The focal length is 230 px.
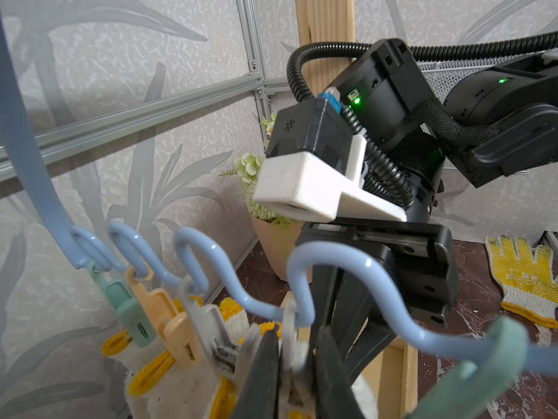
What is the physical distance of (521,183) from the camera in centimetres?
49.6

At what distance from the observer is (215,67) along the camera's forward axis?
0.541 m

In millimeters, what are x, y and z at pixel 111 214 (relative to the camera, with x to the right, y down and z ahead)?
(-262, 8, 396)

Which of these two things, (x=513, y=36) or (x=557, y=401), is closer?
(x=557, y=401)

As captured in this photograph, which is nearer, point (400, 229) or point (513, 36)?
point (400, 229)

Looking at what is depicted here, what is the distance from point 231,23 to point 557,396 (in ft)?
2.862

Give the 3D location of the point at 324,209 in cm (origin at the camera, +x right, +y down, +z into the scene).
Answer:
(2.0, 0.0, 9.9)

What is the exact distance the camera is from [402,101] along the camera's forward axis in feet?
0.531

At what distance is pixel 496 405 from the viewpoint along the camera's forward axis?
1.017ft

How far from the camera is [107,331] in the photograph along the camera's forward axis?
409 mm

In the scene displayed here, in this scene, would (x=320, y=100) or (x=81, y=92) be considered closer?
(x=320, y=100)

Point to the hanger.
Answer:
(15,120)

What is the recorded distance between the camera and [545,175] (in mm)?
469

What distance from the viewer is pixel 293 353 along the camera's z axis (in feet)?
0.252

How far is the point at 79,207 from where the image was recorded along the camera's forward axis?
0.358 m

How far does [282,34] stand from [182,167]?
0.394 metres

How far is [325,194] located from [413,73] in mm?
121

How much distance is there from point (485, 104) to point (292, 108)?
160mm
